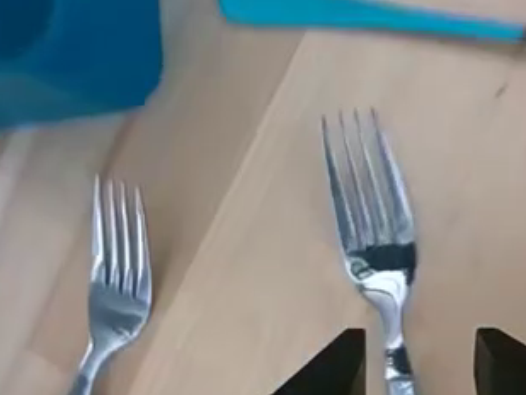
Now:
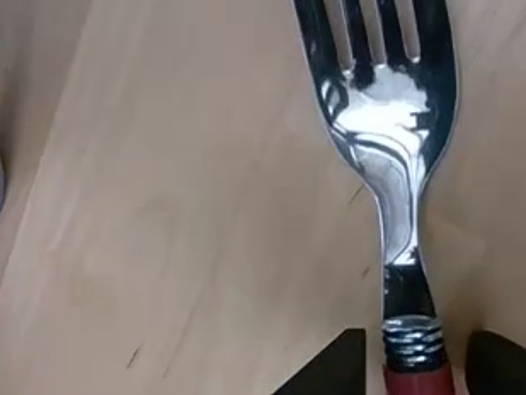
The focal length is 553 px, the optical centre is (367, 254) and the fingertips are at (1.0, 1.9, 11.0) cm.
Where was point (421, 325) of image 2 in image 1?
[409, 379]
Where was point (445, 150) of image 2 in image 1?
[414, 281]
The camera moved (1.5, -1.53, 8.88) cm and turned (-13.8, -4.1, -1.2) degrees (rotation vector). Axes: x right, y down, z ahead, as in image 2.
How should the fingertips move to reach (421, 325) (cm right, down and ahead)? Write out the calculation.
Match in image 1: (409, 379)
Lens distortion: small
With the camera's turn undone = (409, 379) rotated by (13.8, 4.1, 1.2) degrees = (447, 245)
Shift in y = 245 - 325 = -80 px
Pixels from centre = 245 - 254 = -9 px
Depth = (focal length * move down - pixels from centre * move ahead) / shift = (553 * (-1.53) - (-9) * 8.88) / (-80) = (-846.09 - (-79.92)) / (-80) = -766.17 / (-80) = 9.6 cm
Right of the camera = (x - centre x) * depth / focal length = (421 - 367) * 9.6 / 553 = 0.9 cm
Down from the camera = (y - centre y) * depth / focal length = (325 - 254) * 9.6 / 553 = 1.2 cm
From the fingertips = (right, down, depth) - fingertips = (0.9, 1.2, 9.6) - (1.0, 1.9, 11.0) = (-0.1, -0.7, -1.4) cm
Between the fingers? maybe
